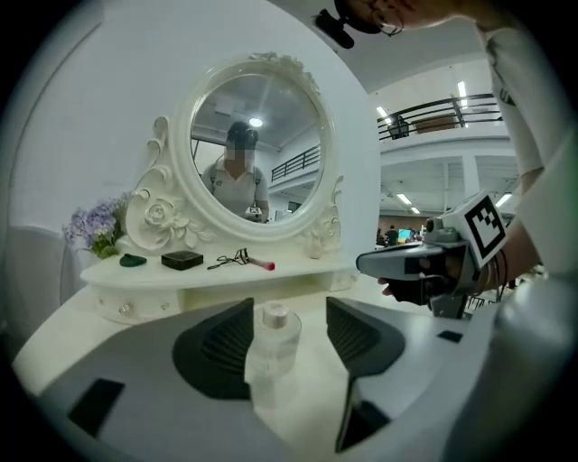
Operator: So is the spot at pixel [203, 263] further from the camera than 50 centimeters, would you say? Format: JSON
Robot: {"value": false}
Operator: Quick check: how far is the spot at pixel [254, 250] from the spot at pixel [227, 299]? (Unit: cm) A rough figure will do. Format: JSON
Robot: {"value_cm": 14}
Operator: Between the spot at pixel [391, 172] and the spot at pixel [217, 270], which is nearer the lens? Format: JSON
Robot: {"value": "spot at pixel [217, 270]"}
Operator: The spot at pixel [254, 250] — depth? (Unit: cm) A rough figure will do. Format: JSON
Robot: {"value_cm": 36}
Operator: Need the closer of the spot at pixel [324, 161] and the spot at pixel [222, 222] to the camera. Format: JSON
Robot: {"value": "spot at pixel [222, 222]"}
